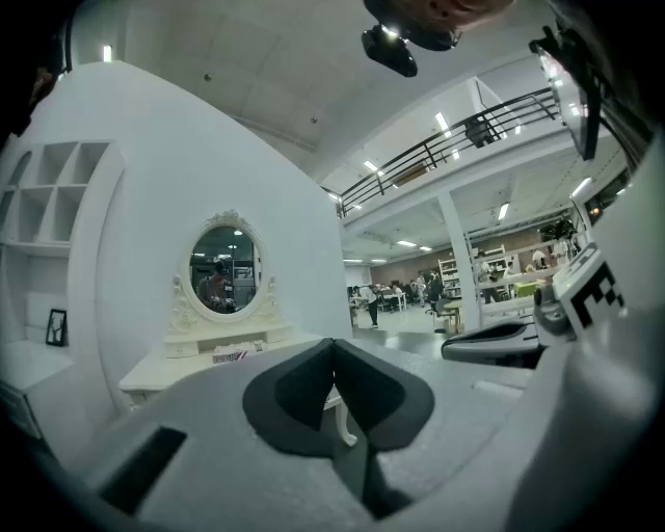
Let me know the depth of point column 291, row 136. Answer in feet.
That's 13.4 ft.
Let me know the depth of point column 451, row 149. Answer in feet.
That's 8.1 ft.
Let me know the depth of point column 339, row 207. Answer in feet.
That's 14.9 ft.
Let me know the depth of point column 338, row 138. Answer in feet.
That's 13.6 ft.
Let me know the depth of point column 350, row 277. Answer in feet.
That's 15.5 ft.
